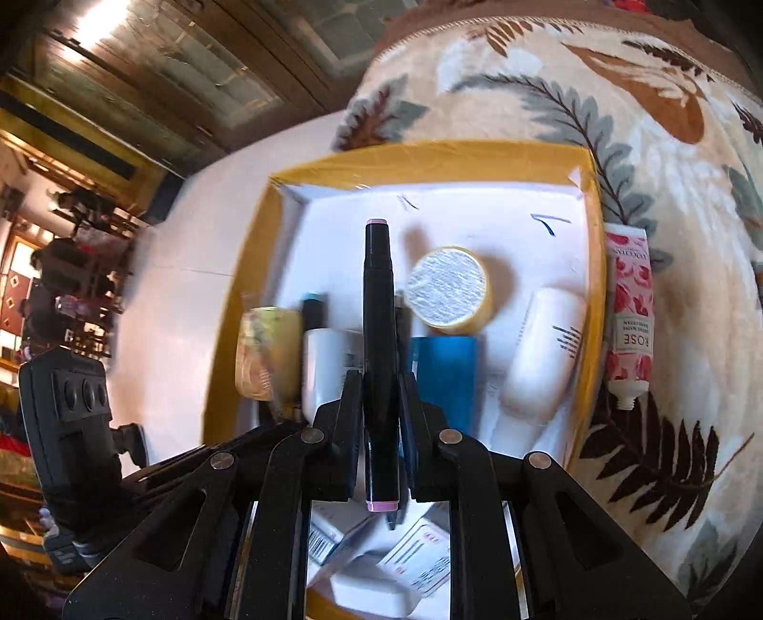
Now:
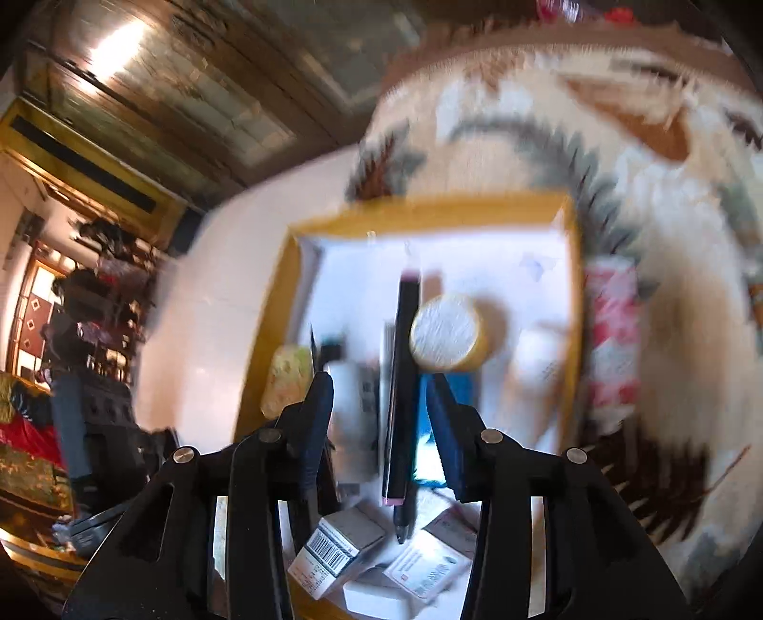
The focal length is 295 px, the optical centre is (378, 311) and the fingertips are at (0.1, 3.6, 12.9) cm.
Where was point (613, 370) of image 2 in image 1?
[631, 341]
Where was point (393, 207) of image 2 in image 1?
[389, 150]
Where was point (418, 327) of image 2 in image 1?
[416, 282]
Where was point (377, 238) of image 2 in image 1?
[369, 188]
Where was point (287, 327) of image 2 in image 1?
[263, 288]
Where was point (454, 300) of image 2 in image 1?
[456, 254]
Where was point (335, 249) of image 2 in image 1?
[320, 199]
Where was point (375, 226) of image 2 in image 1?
[367, 173]
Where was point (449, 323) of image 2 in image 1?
[452, 278]
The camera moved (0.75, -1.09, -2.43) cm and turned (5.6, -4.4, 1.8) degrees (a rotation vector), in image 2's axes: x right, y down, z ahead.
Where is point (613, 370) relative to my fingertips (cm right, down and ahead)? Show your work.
In image 1: (631, 341)
Lens distortion: too large to triangulate
Depth by eye ~ 12.0 cm
Right of the camera ~ 12.7 cm
Down from the camera ~ 3.2 cm
From the fingertips = (right, down, depth) - fingertips = (12.7, 3.2, 12.0) - (0.1, 3.6, 12.9) = (12.6, -0.4, -0.9) cm
Would closing now pinch that exact spot? no
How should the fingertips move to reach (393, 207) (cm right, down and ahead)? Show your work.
In image 1: (389, 150)
Lens distortion: too large to triangulate
Depth by eye ~ 19.0 cm
Right of the camera ~ 1.0 cm
Down from the camera ~ -7.1 cm
From the fingertips = (right, down, depth) - fingertips = (1.0, -7.1, 19.0) - (0.1, 3.6, 12.9) = (0.9, -10.7, 6.1) cm
Would closing now pinch that exact spot? no
